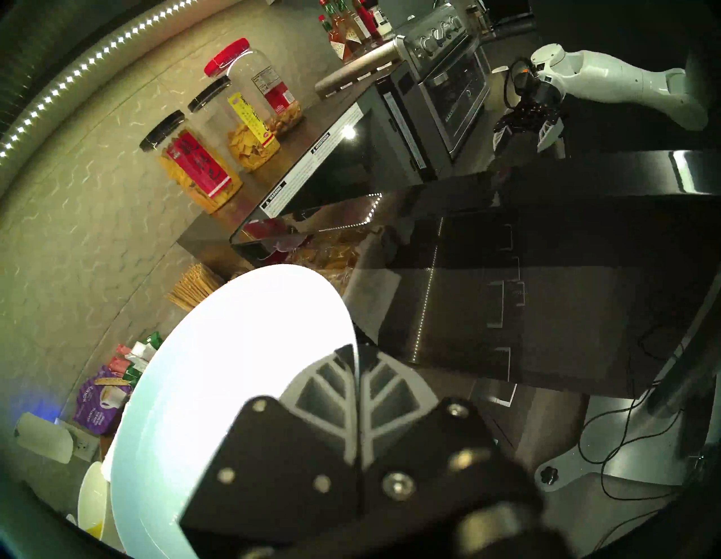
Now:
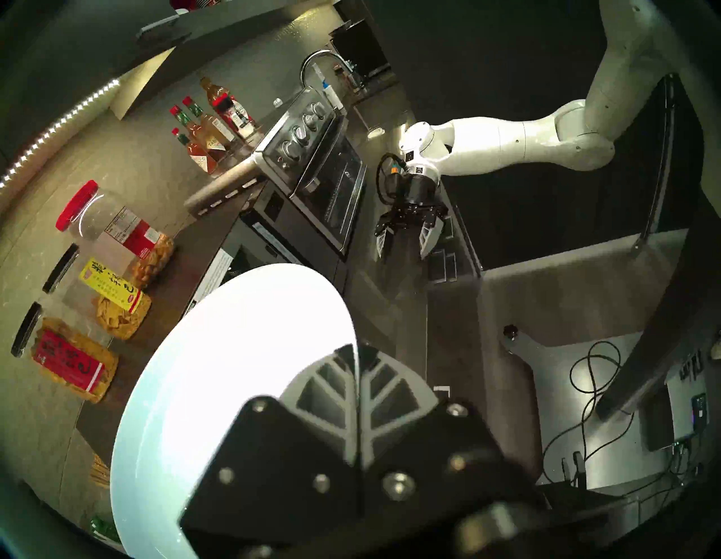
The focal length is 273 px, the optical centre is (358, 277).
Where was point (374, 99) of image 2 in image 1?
[500, 43]
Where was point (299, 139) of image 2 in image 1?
[435, 38]
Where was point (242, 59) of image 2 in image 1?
out of view
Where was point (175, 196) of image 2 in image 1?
[304, 80]
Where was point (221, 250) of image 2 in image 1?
[354, 106]
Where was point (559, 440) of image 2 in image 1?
[602, 419]
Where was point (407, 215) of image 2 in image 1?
[529, 116]
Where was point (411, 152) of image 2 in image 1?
[542, 64]
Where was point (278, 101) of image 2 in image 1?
[413, 16]
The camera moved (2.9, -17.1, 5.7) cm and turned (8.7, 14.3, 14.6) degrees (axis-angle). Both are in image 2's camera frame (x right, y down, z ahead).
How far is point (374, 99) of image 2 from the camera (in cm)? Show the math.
In image 1: (500, 43)
Lens distortion: too large to triangulate
Depth: about 160.3 cm
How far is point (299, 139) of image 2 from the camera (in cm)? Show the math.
In image 1: (435, 38)
Lens distortion: too large to triangulate
Depth: about 61.2 cm
